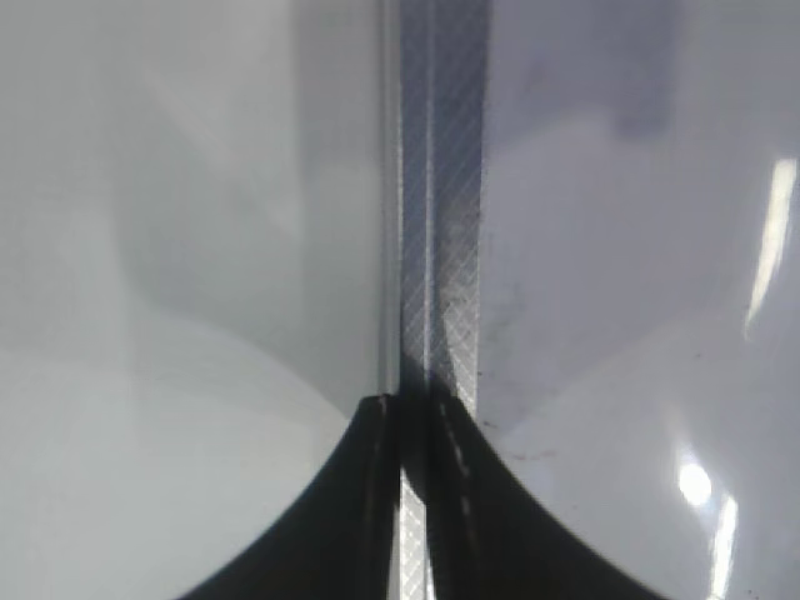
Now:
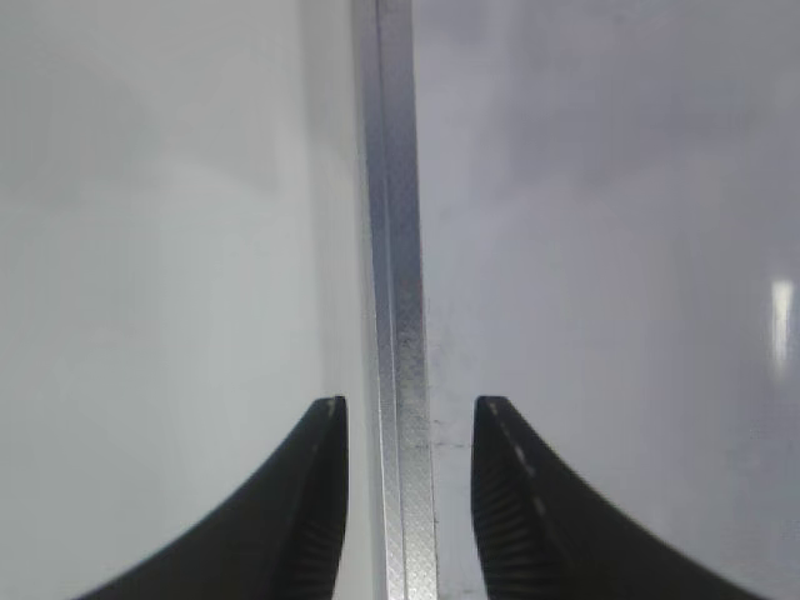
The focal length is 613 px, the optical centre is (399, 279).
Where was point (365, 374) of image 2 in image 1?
[377, 344]
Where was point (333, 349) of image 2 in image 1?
[326, 304]
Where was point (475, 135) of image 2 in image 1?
out of view
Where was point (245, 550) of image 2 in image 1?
on the gripper
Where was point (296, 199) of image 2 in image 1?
[263, 38]
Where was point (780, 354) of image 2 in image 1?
out of view
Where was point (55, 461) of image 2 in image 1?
out of view
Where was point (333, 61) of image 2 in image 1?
out of view
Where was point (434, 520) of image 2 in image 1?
hidden
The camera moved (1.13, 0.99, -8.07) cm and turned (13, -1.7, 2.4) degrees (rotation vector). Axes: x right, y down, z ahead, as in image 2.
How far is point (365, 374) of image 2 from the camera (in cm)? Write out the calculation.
In image 1: (377, 344)
Lens distortion: small
Without the rotation = (377, 344) rotated by (-13, 1.7, -2.4) degrees = (401, 491)
Shift in y = 491 - 374 = 117 px
Pixels from centre = 491 - 279 = 212 px
Depth = (focal length × move down - pixels from centre × move ahead) / shift = (613 × 0.99 - 212 × (-8.07)) / 117 = (606.87 - (-1710.84)) / 117 = 2317.71 / 117 = 19.8 cm
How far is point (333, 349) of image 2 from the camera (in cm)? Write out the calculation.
In image 1: (326, 304)
Lens distortion: small
Without the rotation = (326, 304) rotated by (-13, 1.7, -2.4) degrees = (346, 450)
Shift in y = 450 - 349 = 101 px
Pixels from centre = 450 - 279 = 171 px
Depth = (focal length × move down - pixels from centre × move ahead) / shift = (613 × 0.99 - 171 × (-8.07)) / 101 = (606.87 - (-1379.97)) / 101 = 1986.84 / 101 = 19.7 cm
